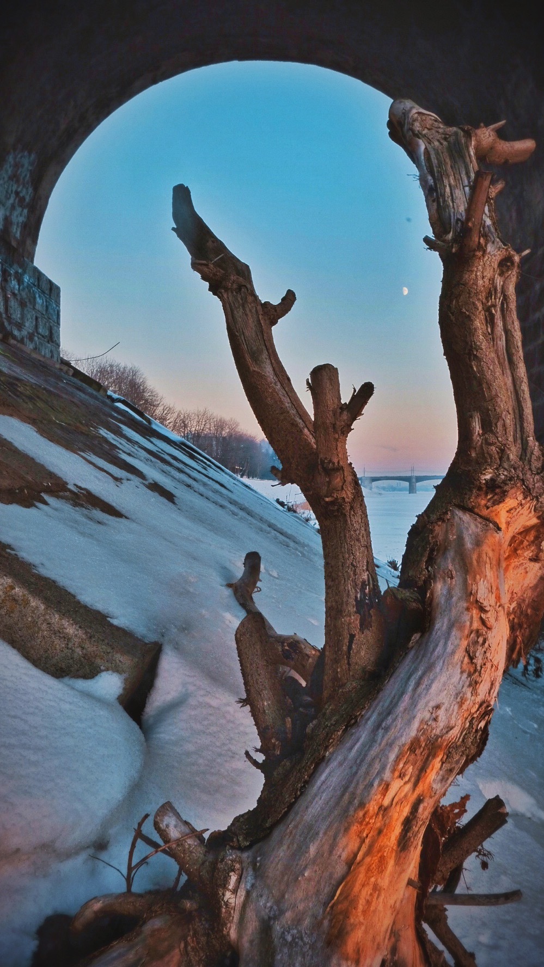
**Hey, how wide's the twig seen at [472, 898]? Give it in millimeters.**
19 mm.

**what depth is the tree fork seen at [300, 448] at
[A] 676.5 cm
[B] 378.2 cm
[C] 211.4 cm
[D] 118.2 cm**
D

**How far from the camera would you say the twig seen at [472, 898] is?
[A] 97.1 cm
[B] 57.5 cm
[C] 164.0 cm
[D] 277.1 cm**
A

